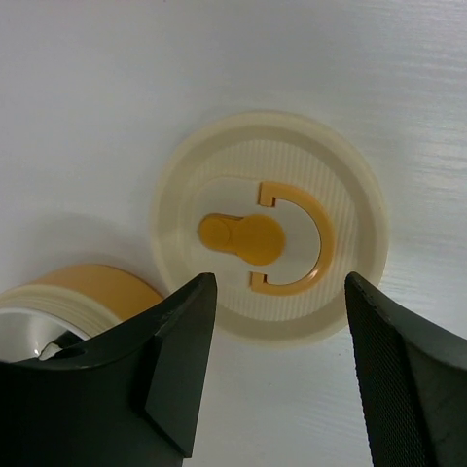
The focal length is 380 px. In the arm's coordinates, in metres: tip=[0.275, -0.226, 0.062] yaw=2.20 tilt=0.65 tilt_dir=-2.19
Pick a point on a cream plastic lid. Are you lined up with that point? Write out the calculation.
Cream plastic lid: at (269, 201)
Where the gripper would land if lowered straight down: (294, 258)
Error right in the image ≈ -0.011 m
Error up in the image ≈ 0.027 m
Image right, in the arm's axes = (cos(yaw), sin(yaw)) = (cos(2.20), sin(2.20)) = (-0.589, 0.808)
Image up, in the arm's axes = (-sin(yaw), cos(yaw)) = (-0.808, -0.589)
Move = error right × image right + error up × image up = -0.011 × (-0.589, 0.808) + 0.027 × (-0.808, -0.589) = (-0.015, -0.025) m
New position = tip + move = (0.275, -0.226) + (-0.015, -0.025) = (0.260, -0.251) m
Distance to move = √((-0.015)² + (-0.025)²) = 0.029 m
Lined up (within 0.02 m)? 0.029 ≥ 0.02, so no
